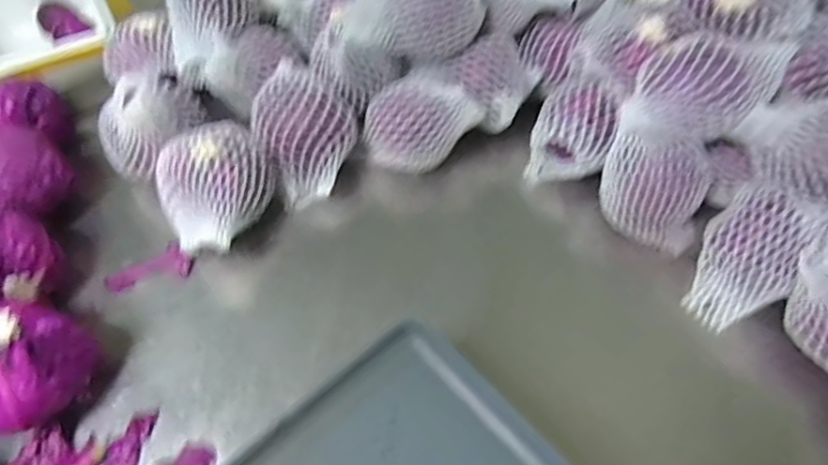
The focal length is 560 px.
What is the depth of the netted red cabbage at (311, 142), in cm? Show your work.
Endpoints: (277, 65), (334, 185)
Real span ≈ 17.8 cm
Span in the image = √((334 - 277)² + (185 - 65)²) = 133 px
Distance = focal length × real span / span in the image = 560 × 17.8 / 133 = 74.9 cm
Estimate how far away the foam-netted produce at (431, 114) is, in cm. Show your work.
Endpoints: (454, 82), (375, 164)
Real span ≈ 15.4 cm
Span in the image = √((454 - 375)² + (164 - 82)²) = 114 px
Distance = focal length × real span / span in the image = 560 × 15.4 / 114 = 75.6 cm
